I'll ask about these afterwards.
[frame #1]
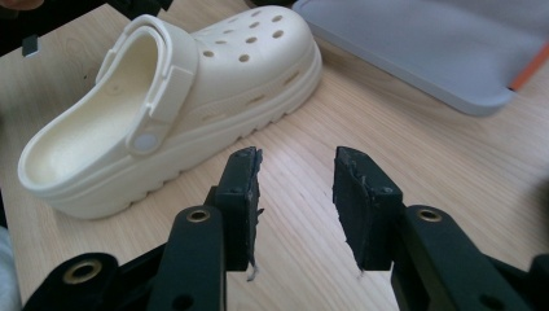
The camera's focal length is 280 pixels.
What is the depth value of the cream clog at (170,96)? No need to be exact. About 18 cm
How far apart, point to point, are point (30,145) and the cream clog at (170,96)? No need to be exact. About 13 cm
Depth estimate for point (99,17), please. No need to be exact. About 42 cm
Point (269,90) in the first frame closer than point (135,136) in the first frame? No
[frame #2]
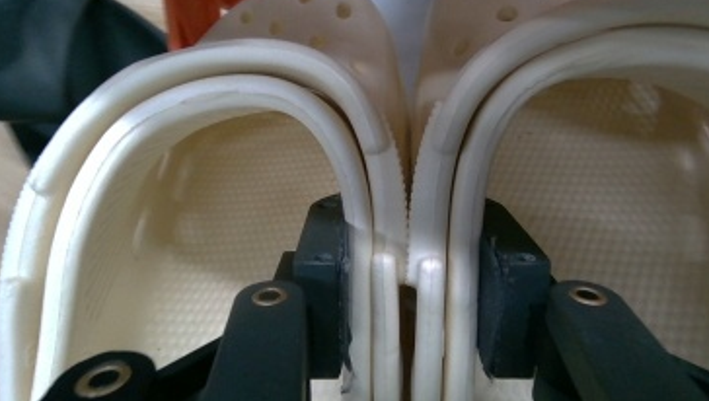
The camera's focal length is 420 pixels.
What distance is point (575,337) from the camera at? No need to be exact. About 6 cm
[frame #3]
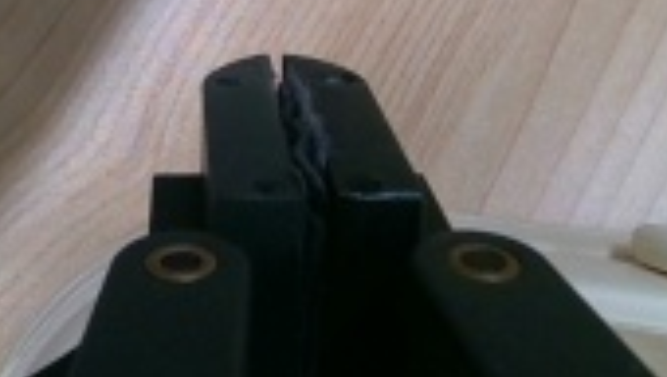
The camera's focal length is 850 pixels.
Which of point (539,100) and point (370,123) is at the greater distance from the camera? Point (539,100)
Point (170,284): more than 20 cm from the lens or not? No
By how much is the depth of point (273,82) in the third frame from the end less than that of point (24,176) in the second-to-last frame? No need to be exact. 4 cm
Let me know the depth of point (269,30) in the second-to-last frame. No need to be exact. About 14 cm
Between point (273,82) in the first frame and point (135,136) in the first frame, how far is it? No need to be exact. About 11 cm
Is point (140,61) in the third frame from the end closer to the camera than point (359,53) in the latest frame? No
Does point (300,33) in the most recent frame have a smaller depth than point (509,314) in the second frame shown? No
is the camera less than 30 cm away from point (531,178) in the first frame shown Yes
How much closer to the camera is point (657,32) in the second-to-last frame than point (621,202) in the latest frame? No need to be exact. 10 cm
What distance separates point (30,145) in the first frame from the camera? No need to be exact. About 21 cm
